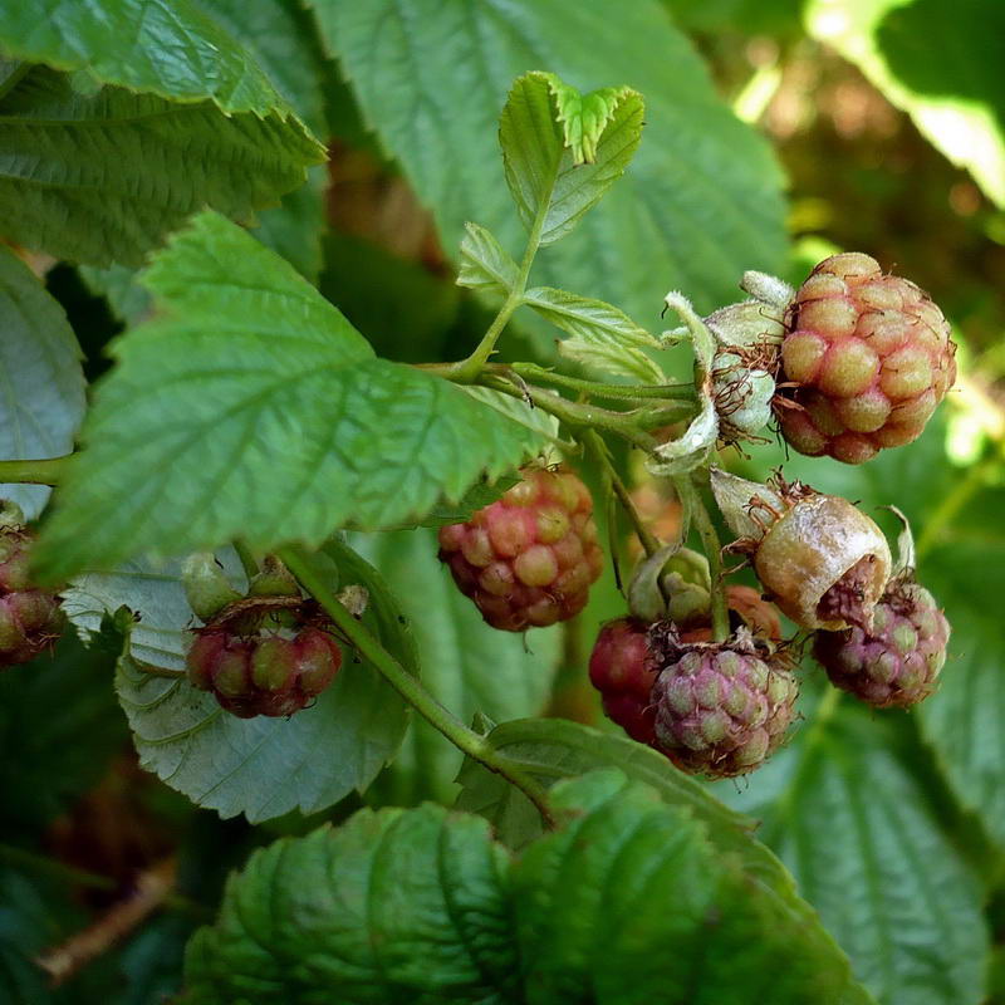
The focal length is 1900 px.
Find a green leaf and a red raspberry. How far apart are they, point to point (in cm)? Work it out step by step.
Green leaf: at (258, 421), depth ~ 14.9 cm
Red raspberry: at (861, 361), depth ~ 16.4 cm
Gap across the image ~ 5.0 cm
Depth gap = 16.4 - 14.9 = 1.5 cm
Straight-line distance = sqrt(gap across the image**2 + depth gap**2) = sqrt(5.0**2 + 1.5**2) = 5.2 cm
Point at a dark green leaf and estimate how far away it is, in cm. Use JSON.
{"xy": [511, 917], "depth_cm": 16.2}
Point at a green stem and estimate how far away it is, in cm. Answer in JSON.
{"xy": [415, 686], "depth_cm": 17.7}
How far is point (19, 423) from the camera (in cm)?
20.0
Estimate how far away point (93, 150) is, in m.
0.191
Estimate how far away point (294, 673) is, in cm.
16.8
